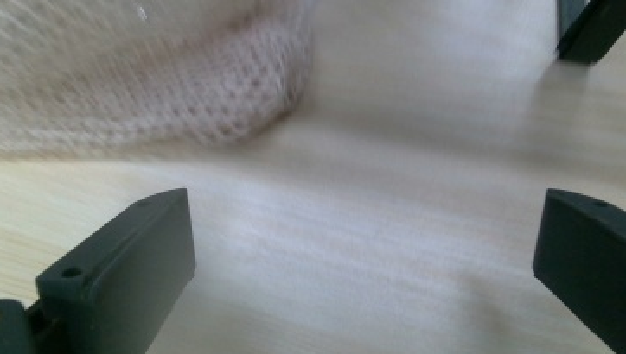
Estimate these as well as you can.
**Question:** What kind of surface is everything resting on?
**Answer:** A pale, wood-look surface

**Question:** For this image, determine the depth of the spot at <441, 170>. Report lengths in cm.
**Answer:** Approx. 12.9 centimetres

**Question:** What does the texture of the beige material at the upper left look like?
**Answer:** It has an open, net-like weave with lots of small holes.

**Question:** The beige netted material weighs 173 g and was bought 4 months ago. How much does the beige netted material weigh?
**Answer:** 173 g

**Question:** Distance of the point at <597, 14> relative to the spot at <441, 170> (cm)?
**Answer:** Approx. 7.9 centimetres

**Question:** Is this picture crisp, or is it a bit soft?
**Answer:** Soft and somewhat blurry

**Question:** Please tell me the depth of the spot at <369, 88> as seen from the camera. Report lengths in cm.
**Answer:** Approx. 14.9 centimetres

